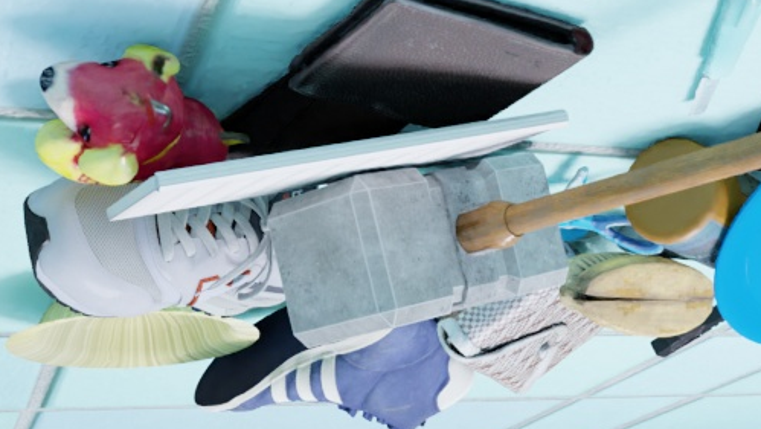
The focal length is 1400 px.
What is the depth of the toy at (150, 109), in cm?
70.1
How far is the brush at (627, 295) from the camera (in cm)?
103.6
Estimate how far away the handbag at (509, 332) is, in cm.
111.8
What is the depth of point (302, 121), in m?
0.761
